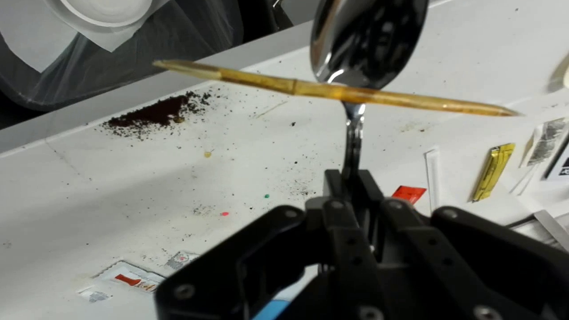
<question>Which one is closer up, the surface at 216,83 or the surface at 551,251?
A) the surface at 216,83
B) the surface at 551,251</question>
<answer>B</answer>
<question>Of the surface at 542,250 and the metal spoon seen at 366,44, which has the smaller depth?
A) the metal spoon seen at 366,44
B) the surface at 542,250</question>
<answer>B</answer>
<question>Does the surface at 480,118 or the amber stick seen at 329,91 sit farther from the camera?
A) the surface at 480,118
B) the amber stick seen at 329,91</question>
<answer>A</answer>
